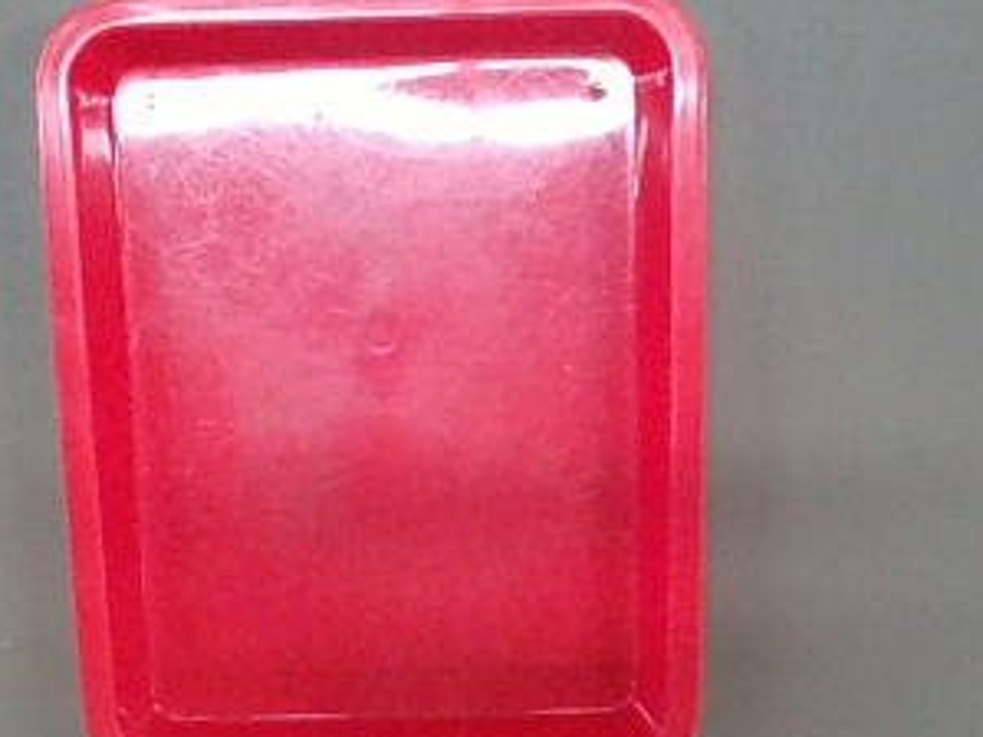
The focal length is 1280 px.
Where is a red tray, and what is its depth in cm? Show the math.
Location: (379, 389)
Opposite edges: (60, 395), (701, 381)
Apparent span = √((701 − 60)² + (395 − 381)²) = 641 px
Physical span ≈ 26.3 cm
Depth = focal length × physical span / apparent span = 1280 × 26.3 / 641 = 52.5 cm
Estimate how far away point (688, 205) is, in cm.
51.0
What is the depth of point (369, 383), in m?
0.548
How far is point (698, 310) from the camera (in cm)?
51.8
